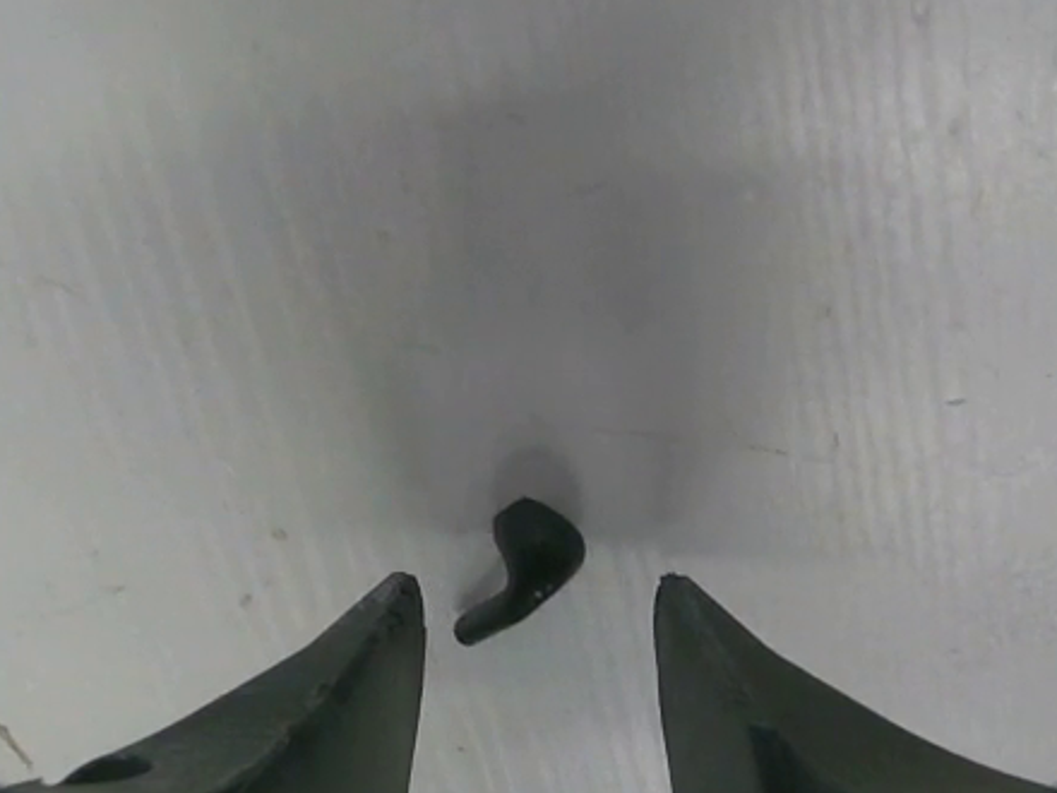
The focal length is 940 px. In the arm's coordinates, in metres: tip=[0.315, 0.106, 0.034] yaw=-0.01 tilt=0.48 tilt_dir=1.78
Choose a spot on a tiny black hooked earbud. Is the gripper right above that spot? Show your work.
Tiny black hooked earbud: pixel (541, 549)
Going straight down, the gripper lands at: (545, 568)
Offset right in the picture ≈ -0.001 m
Offset up in the picture ≈ 0.003 m
Picture right, in the arm's axes = (cos(yaw), sin(yaw)) = (cos(-0.01), sin(-0.01)) = (1.000, -0.010)
Picture up, in the arm's axes = (-sin(yaw), cos(yaw)) = (0.010, 1.000)
Move = offset right · picture right + offset up · picture up = -0.001 · (1.000, -0.010) + 0.003 · (0.010, 1.000) = (-0.001, 0.003) m
New position = tip + move = (0.315, 0.106) + (-0.001, 0.003) = (0.314, 0.109) m
Distance to move = √((-0.001)² + 0.003²) = 0.003 m
Lined up (within 0.02 m)? 0.003 < 0.02, so yes
